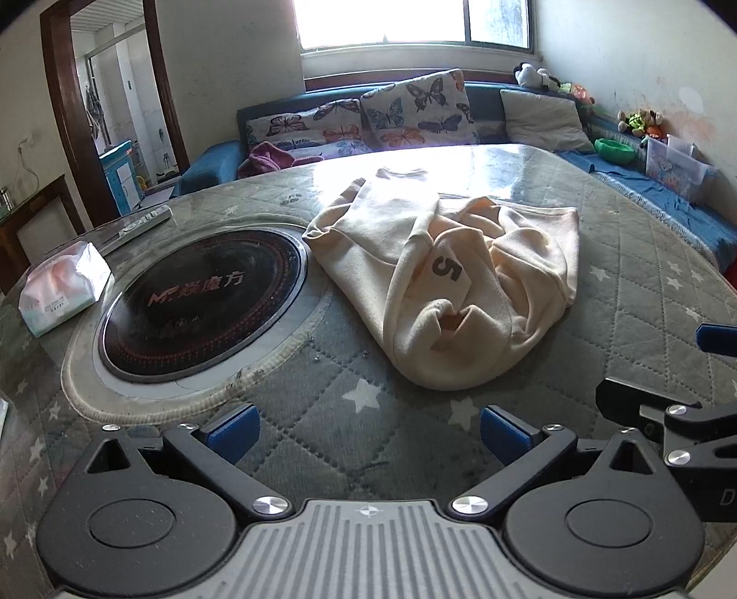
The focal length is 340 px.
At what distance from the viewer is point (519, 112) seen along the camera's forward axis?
1669 mm

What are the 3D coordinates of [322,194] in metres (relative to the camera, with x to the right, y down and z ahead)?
(-0.065, -0.176, 0.443)

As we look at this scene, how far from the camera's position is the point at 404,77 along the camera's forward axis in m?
1.861

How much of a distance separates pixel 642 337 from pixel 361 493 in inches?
9.46

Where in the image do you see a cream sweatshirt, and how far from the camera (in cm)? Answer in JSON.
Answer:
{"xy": [455, 286], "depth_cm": 23.0}

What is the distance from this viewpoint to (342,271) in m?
0.282

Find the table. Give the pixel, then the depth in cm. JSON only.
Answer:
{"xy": [322, 442], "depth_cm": 18.5}

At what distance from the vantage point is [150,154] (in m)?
3.185

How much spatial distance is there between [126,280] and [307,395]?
12.30 inches

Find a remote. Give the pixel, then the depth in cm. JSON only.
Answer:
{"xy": [140, 224], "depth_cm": 44.0}

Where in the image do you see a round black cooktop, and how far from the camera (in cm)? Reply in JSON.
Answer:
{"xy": [202, 300], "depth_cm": 29.5}

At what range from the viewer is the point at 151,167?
3.241 m

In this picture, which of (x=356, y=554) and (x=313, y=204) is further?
(x=313, y=204)

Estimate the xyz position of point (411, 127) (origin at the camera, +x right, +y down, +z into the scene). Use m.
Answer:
(0.224, -1.053, 1.624)

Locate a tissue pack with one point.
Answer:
(64, 287)

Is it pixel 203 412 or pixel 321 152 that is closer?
pixel 203 412

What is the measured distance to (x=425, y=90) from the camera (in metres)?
1.542

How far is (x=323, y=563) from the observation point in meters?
0.043

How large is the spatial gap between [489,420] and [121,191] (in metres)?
3.409

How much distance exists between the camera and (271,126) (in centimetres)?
152.3

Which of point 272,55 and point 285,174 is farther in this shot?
point 272,55

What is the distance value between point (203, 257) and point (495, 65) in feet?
9.814
